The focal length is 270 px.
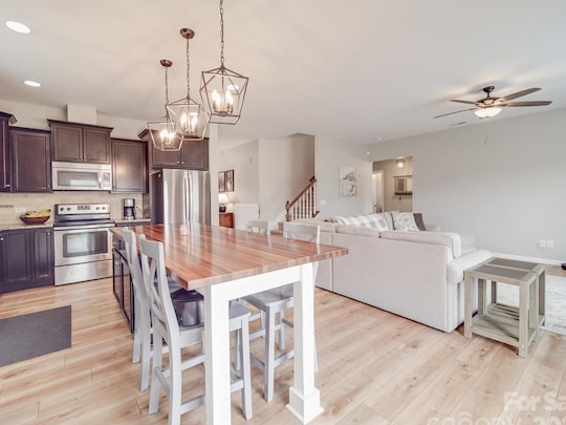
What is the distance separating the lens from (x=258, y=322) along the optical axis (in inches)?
108

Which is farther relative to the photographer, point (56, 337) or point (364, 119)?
point (364, 119)

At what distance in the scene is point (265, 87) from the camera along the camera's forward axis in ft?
11.7

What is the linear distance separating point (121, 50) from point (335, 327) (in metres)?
3.36

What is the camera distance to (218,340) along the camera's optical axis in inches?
48.8

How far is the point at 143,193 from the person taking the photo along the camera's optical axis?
16.1ft

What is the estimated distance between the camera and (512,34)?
246cm

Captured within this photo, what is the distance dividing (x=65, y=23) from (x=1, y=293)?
3451 mm

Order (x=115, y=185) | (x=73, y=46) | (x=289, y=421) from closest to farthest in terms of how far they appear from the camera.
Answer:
(x=289, y=421) < (x=73, y=46) < (x=115, y=185)

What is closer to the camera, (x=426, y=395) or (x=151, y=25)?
(x=426, y=395)

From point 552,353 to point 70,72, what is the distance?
530 cm

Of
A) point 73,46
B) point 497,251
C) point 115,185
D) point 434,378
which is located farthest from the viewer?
point 497,251

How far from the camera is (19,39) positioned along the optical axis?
2338mm

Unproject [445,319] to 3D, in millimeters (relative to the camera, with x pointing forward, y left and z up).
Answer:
(2528, -1456, -949)

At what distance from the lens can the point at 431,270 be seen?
2.58 m

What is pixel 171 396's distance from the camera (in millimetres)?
1366

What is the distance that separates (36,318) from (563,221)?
775 cm

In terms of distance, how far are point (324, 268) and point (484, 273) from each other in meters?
1.73

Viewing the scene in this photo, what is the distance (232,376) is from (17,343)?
6.97 feet

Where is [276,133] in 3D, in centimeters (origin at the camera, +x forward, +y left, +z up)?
(640, 17, 188)

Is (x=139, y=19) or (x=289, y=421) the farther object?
(x=139, y=19)

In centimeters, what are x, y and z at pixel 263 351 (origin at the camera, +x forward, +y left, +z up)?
(229, 16, -113)

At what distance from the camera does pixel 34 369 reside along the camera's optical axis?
6.70 ft
